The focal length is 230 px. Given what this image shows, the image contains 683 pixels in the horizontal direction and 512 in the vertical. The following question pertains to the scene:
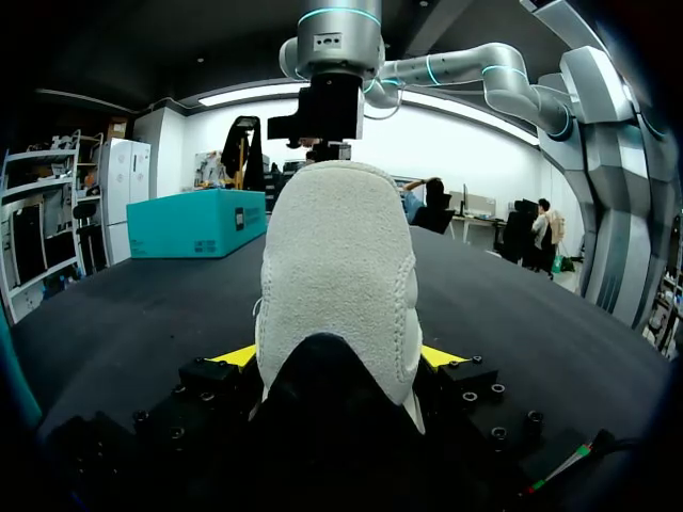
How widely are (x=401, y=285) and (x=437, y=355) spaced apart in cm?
4.5

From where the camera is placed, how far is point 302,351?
64mm

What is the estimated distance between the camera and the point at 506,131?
2.855m

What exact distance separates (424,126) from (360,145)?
1.124 meters

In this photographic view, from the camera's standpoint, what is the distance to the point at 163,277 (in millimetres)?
293

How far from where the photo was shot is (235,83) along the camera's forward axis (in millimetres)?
2241

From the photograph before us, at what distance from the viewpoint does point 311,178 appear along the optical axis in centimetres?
7.8

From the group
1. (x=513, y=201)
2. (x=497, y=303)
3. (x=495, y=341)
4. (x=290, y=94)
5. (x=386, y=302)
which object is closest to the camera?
(x=386, y=302)

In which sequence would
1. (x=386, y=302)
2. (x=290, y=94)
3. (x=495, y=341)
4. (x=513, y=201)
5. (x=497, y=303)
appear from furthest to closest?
(x=513, y=201), (x=290, y=94), (x=497, y=303), (x=495, y=341), (x=386, y=302)

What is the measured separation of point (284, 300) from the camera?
0.072 m

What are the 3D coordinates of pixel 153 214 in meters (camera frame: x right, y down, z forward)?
(-0.420, -0.105, 0.372)

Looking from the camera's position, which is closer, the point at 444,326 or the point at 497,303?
the point at 444,326

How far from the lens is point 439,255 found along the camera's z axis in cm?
47.5

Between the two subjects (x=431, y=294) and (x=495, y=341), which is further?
(x=431, y=294)

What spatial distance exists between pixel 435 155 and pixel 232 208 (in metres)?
3.467

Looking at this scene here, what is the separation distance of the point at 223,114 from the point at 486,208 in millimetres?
4630

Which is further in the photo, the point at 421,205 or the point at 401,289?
the point at 421,205

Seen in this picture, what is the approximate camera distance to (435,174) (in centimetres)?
308.9

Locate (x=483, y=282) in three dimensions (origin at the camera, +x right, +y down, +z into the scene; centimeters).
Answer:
(23.3, 3.3, 31.0)

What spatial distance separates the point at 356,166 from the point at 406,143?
352.3 cm

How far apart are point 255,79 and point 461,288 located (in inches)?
139.98

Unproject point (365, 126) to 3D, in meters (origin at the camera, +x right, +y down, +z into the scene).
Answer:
(0.382, -2.001, 2.900)

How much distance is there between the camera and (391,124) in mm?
2899
